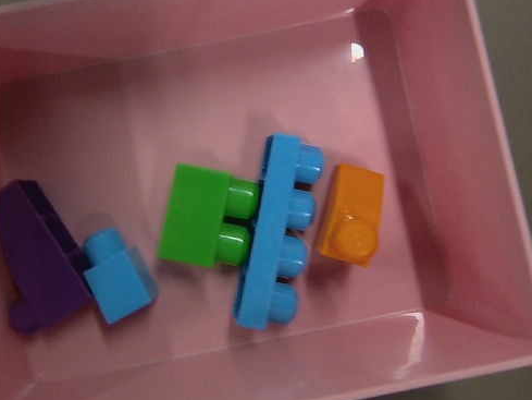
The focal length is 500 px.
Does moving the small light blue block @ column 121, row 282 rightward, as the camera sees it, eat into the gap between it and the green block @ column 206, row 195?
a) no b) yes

b

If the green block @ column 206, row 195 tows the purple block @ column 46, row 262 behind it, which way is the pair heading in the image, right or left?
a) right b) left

a

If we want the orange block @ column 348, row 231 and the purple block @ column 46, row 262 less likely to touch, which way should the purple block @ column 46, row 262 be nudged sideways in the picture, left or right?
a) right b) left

b

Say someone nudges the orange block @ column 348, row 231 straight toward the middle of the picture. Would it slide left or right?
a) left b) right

a

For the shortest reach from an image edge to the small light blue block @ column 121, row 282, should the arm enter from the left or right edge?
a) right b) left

b

